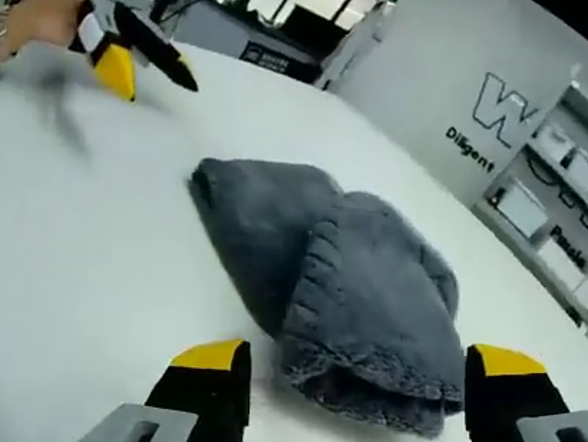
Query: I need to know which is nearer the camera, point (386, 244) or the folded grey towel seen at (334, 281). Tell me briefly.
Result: The folded grey towel seen at (334, 281), it seems.
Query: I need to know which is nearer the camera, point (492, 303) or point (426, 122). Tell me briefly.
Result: Point (492, 303), it seems.
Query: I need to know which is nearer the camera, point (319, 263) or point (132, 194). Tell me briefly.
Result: Point (319, 263), it seems.
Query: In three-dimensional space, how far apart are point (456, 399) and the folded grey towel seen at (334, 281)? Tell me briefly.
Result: 10.7 cm or so.
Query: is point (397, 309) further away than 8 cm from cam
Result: Yes
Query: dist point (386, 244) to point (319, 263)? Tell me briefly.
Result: Around 7.4 cm.
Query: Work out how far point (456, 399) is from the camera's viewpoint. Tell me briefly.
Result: Somewhere near 14.1 cm.
